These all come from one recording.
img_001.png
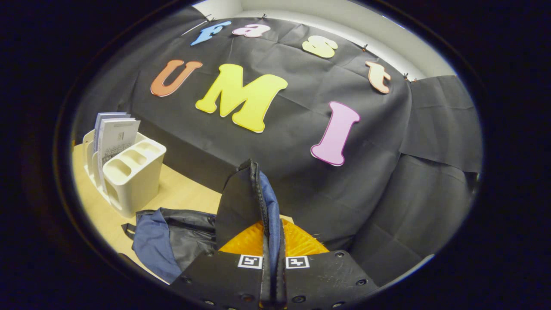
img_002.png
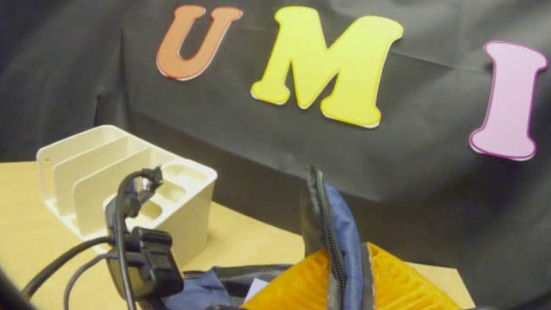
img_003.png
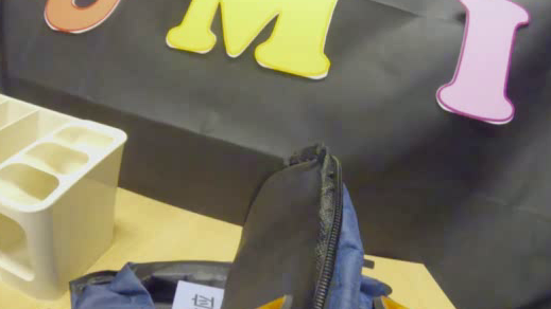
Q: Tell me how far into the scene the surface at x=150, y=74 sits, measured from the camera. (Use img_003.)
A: Along the camera's viewing axis, the surface at x=150, y=74 is 72.5 centimeters out.
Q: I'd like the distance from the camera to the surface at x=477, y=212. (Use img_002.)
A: The surface at x=477, y=212 appears at a camera distance of 53.1 centimeters.
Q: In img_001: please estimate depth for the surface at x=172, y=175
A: The surface at x=172, y=175 lies at roughly 58.2 centimeters from the camera.
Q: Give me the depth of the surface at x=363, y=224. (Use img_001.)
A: The distance between the lens and the surface at x=363, y=224 is 63.0 centimeters.
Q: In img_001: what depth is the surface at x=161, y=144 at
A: The depth of the surface at x=161, y=144 is 58.5 centimeters.
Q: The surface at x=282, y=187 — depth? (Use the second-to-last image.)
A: Seen from the camera, the surface at x=282, y=187 lies at a depth of 74.2 centimeters.
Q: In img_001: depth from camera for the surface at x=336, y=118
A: The surface at x=336, y=118 sits 56.8 centimeters from the camera.
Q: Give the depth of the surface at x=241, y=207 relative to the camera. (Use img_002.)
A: From where the picture was taken, the surface at x=241, y=207 is about 81.2 centimeters away.
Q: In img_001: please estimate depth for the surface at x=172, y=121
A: The range from the camera to the surface at x=172, y=121 is 55.9 centimeters.
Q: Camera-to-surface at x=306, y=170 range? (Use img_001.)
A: Measured from the camera, the surface at x=306, y=170 is 61.9 centimeters away.
